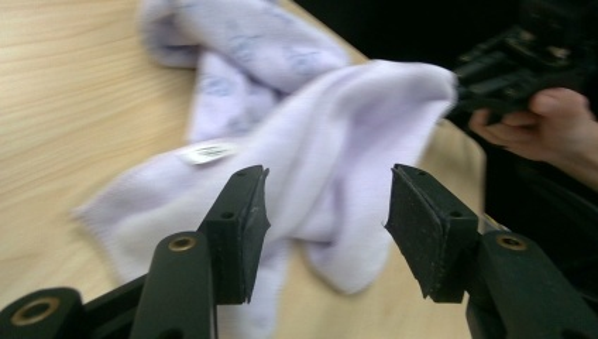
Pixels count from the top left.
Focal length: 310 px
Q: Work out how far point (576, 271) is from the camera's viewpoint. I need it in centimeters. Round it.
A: 40
